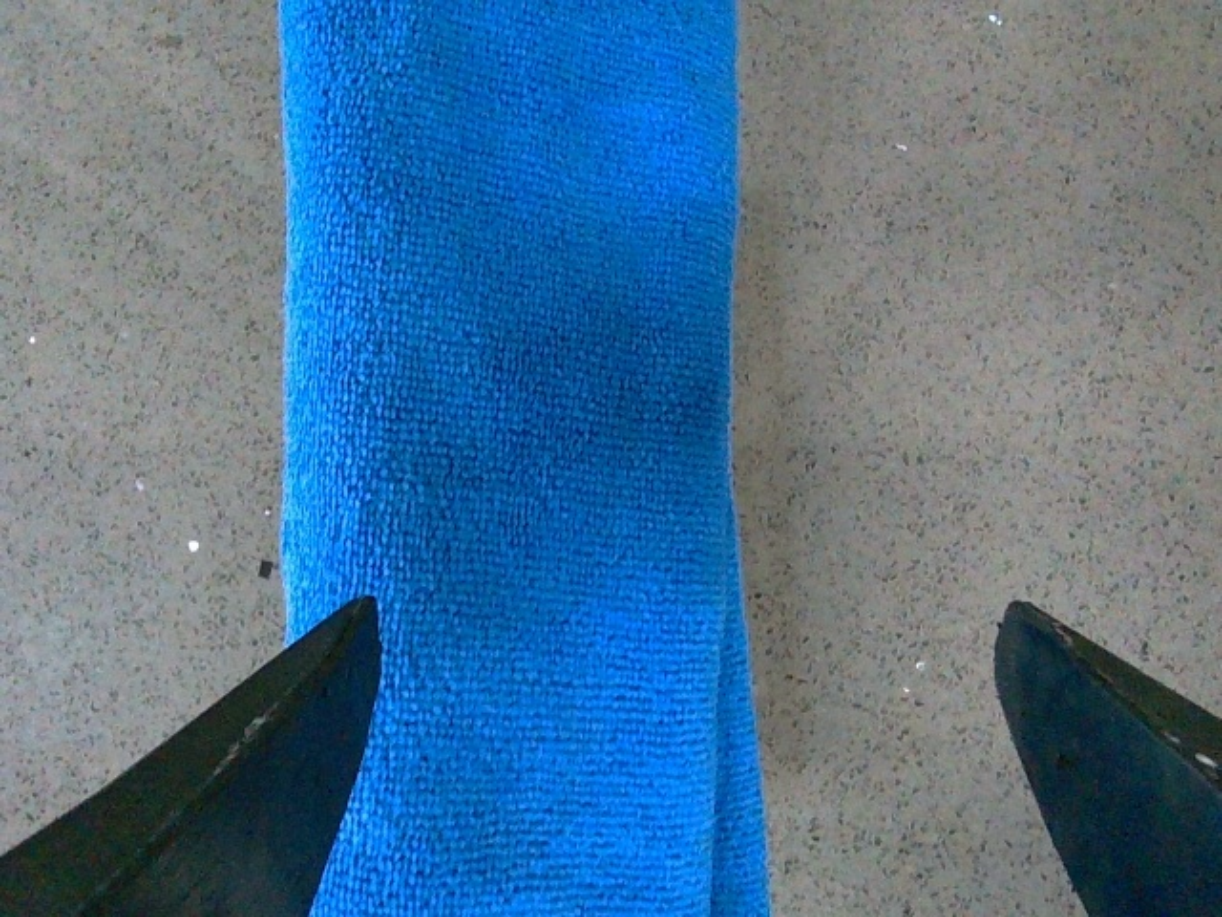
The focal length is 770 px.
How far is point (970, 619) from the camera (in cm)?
28.3
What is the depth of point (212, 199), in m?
0.34
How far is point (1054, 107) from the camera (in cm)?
30.7
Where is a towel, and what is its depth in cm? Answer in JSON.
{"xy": [510, 182], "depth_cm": 16.2}
